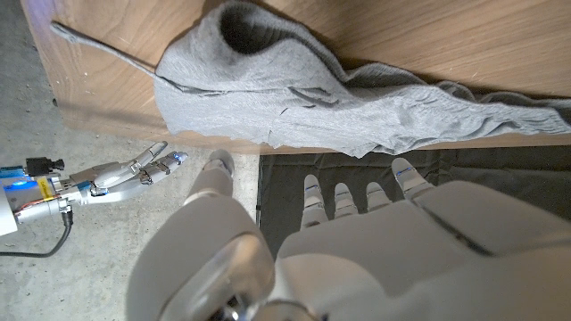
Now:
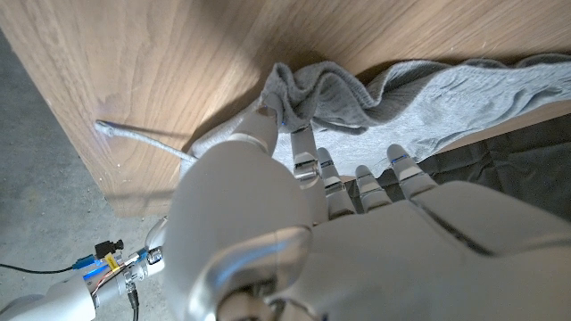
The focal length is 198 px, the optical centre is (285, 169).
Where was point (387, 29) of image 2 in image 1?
[408, 33]
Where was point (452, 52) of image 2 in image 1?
[450, 72]
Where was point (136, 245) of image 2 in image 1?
[87, 162]
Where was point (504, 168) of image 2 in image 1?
[444, 176]
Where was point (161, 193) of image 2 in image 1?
[128, 115]
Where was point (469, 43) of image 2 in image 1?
[465, 69]
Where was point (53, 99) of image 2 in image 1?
out of view
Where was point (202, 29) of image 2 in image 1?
out of view
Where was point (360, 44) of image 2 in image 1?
[380, 38]
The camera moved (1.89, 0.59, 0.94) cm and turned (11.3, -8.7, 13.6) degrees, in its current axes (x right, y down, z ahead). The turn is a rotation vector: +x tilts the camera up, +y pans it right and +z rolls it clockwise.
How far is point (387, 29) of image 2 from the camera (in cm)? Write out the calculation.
In image 1: (408, 33)
Lens distortion: small, but non-square pixels can throw off triangulation
Depth by eye ≈ 13.2 cm
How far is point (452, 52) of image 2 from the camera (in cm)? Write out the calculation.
In image 1: (450, 72)
Lens distortion: small, but non-square pixels can throw off triangulation
Depth by eye ≈ 16.3 cm
